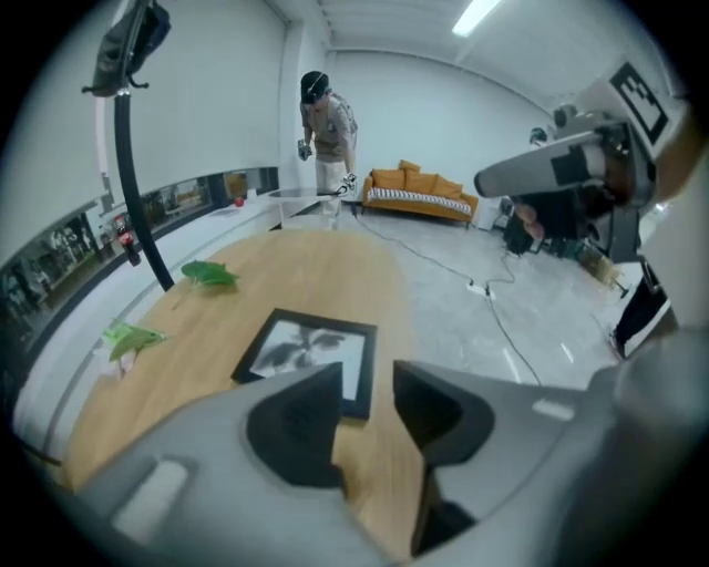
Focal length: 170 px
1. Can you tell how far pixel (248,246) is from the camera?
402 mm.
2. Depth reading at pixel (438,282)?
1139 mm.
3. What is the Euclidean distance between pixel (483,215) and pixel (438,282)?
2316 mm.
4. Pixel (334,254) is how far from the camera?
396 mm.
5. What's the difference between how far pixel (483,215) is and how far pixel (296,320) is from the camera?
2197 mm.
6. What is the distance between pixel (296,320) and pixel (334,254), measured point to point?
213 mm.
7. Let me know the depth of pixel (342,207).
2617 mm.
